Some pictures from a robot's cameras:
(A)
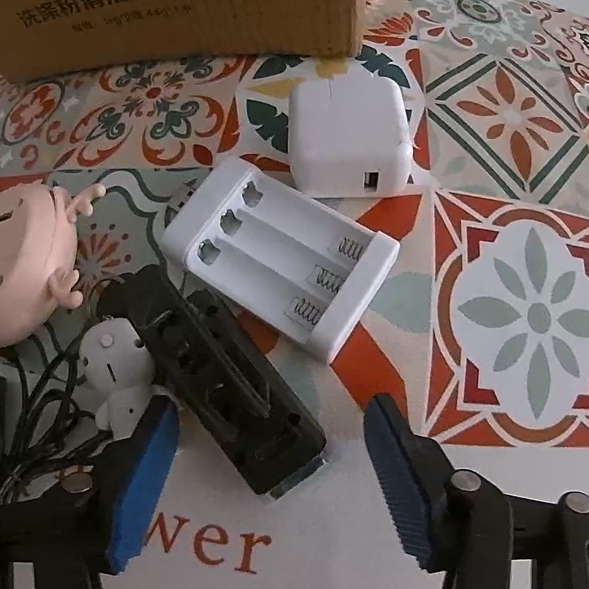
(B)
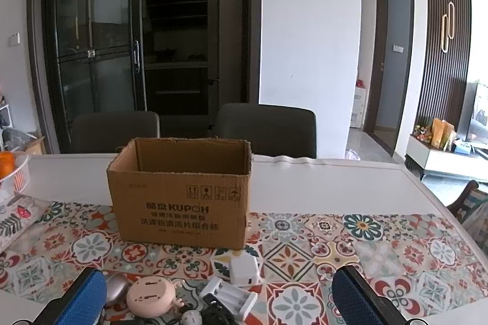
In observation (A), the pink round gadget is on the left.
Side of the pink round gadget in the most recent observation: left.
